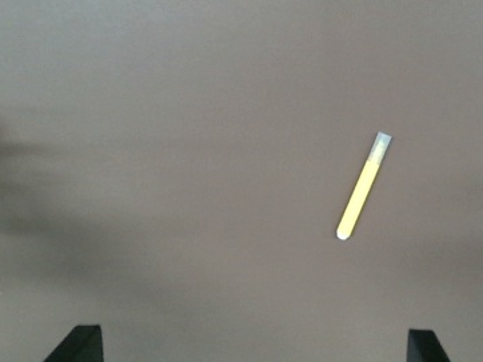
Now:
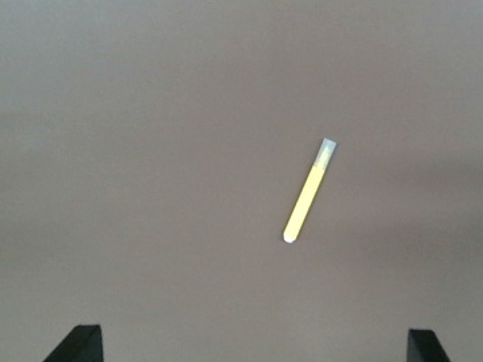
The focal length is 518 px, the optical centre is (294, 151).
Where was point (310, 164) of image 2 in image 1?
[364, 159]
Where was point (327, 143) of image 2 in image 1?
[382, 137]
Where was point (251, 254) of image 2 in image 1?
[304, 251]
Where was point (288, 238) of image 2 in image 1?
[342, 235]
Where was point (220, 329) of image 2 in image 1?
[273, 327]
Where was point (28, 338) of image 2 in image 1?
hidden
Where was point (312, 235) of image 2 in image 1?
[367, 233]
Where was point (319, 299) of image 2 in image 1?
[374, 300]
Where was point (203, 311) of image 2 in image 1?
[256, 308]
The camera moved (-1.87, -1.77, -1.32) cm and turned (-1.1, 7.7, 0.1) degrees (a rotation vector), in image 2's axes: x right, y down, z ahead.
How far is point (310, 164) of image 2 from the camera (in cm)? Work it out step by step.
Match in image 1: (364, 159)
Lens distortion: small
Corrected for the turn = (364, 159) rotated by (1.1, -7.7, -0.1) degrees = (294, 149)
Shift in x = 294 - 310 = -16 px
Pixels from centre = 294 - 294 = 0 px
Depth = (focal length * move right - pixels from centre * move ahead) / shift = (518 * (-1.87) - 0 * (-1.32)) / (-16) = (-968.66 - 0) / (-16) = -968.66 / (-16) = 60.5 cm
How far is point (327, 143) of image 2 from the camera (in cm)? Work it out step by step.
Match in image 1: (382, 137)
Lens distortion: small
Corrected for the turn = (382, 137) rotated by (1.1, -7.7, -0.1) degrees = (312, 127)
Shift in y = 127 - 143 = -16 px
Pixels from centre = 127 - 151 = -24 px
Depth = (focal length * move down - pixels from centre * move ahead) / shift = (518 * (-1.77) - (-24) * (-1.32)) / (-16) = (-916.86 - 31.68) / (-16) = -948.54 / (-16) = 59.3 cm
